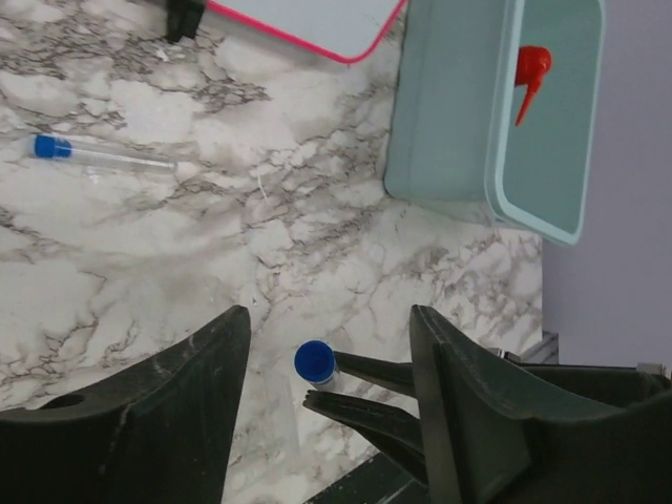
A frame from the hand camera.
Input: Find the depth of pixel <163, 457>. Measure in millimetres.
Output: Relative to the camera, pixel <163, 457> sits at a depth of 77 mm.
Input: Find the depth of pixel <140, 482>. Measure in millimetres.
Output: Relative to the camera, pixel <140, 482> sits at a depth of 69 mm.
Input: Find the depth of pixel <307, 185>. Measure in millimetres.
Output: Relative to the camera, pixel <307, 185> sits at a depth of 415 mm.
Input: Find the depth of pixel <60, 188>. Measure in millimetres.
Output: Relative to the camera, pixel <60, 188> sits at a depth of 283 mm.
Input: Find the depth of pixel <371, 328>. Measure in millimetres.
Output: Relative to the camera, pixel <371, 328> sits at a depth of 487 mm.
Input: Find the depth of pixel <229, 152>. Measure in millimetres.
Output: Relative to the camera, pixel <229, 152> sits at a depth of 360 mm.
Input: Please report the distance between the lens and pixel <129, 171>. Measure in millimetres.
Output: From where the picture was taken, pixel <129, 171> is about 311 mm away.
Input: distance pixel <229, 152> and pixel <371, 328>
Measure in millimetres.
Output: In the real scene, pixel <229, 152> and pixel <371, 328> are separated by 237 mm, point to point.
